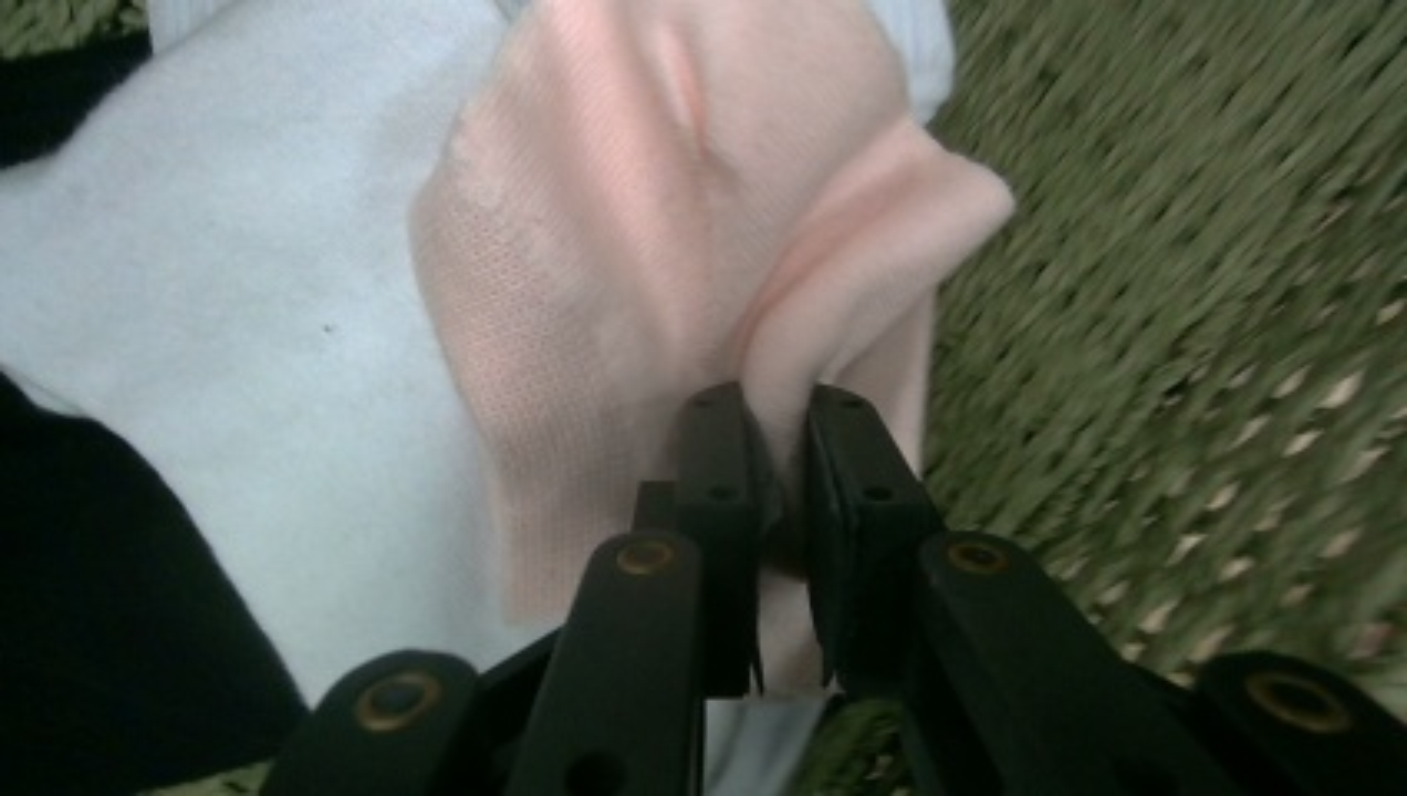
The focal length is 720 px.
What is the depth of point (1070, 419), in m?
0.146
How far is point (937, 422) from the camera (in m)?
0.142
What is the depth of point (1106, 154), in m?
0.140
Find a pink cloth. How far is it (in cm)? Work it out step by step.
Position in the image: (788, 197)
Endpoints: (438, 336), (999, 184)
Size in pixels = √((999 − 438)² + (336 − 184)²) = 581 px
Actual size ≈ 7.5 cm
Distance = focal length × actual size ÷ size in pixels = 720 × 7.5 ÷ 581 = 9.3 cm
